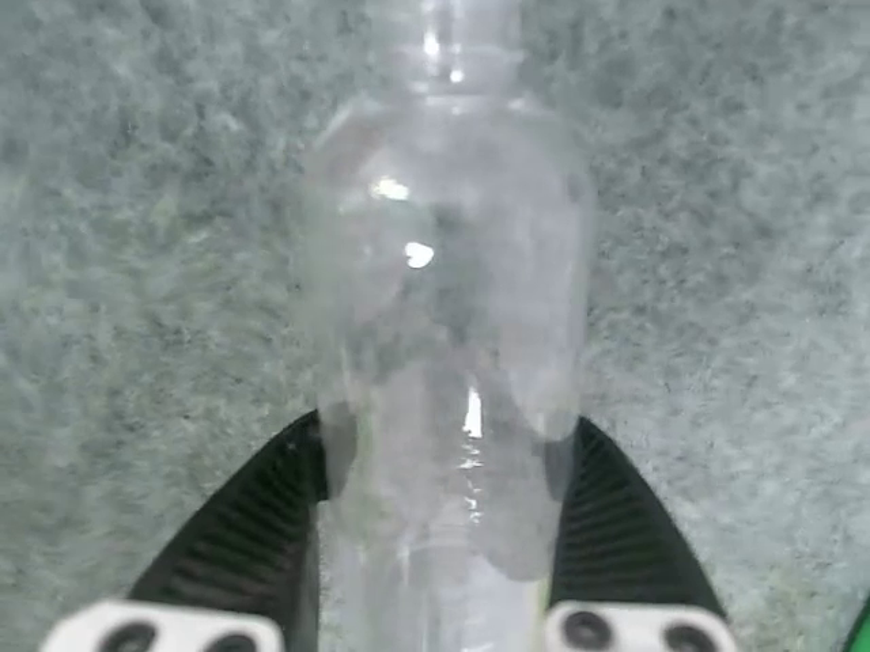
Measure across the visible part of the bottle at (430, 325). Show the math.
True size ≈ 6.6 cm
Edge pixels: (313, 325), (583, 325)
Size in the image = 583 - 313 = 270 px
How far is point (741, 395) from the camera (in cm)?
17.1
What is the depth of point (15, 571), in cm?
15.2
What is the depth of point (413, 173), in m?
0.13
